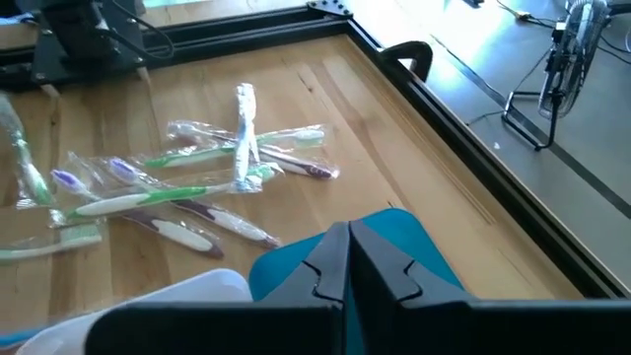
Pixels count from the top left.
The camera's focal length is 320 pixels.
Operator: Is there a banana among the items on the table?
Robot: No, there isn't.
Operator: What distance separates point x=262, y=62 from the camera?
Robot: 46.4 centimetres
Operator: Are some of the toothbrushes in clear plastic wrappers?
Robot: Yes, toothbrushes in clear plastic wrappers are lying on the surface.
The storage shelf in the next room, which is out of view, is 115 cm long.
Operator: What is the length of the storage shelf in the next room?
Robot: 115 cm
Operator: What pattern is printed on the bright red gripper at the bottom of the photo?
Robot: The gripper isn't bright red; it is black or dark grey, with no printed pattern visible.
Operator: Give me the direct distance from the point @ x=408, y=234 to point x=538, y=257.
Robot: 15.4 centimetres
Operator: From the camera's point of view, is the point @ x=408, y=234 or point x=529, y=65 farther away?
Robot: point x=529, y=65
